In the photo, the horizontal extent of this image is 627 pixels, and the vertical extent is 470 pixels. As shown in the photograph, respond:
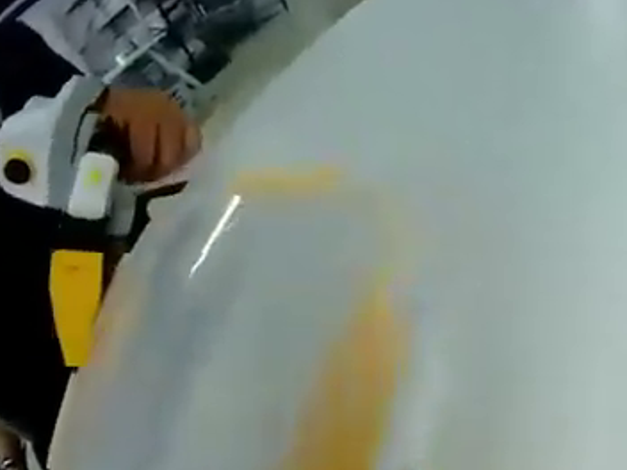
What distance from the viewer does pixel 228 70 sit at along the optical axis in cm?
305.9

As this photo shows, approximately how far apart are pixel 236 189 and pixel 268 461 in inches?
8.70

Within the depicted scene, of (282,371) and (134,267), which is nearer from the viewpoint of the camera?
(282,371)

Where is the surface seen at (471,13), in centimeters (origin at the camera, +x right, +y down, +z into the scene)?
(17.2, -29.9, 39.7)

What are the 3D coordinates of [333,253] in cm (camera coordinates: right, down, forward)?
(1.2, 1.1, 22.5)

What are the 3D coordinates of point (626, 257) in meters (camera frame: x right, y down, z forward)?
(0.155, 0.003, 0.142)

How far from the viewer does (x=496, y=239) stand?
0.183 meters

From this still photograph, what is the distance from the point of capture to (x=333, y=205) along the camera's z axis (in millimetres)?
252

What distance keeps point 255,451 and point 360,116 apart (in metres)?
0.261

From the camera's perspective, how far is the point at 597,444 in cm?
10.1

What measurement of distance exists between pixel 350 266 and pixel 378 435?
97 millimetres

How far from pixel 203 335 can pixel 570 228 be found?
0.231 meters

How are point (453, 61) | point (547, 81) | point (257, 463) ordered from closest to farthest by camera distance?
1. point (257, 463)
2. point (547, 81)
3. point (453, 61)

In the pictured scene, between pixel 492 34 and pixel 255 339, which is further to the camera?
pixel 492 34

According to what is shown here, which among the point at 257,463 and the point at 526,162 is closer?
the point at 257,463

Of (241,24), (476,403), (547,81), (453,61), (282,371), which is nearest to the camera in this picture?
(476,403)

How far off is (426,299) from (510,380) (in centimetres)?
5.9

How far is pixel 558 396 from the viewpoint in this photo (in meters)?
0.122

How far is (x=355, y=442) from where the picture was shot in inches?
5.96

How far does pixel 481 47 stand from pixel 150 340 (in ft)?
1.300

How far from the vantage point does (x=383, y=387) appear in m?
0.162

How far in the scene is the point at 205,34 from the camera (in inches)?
133.44

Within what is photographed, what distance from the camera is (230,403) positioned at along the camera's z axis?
19.6 centimetres
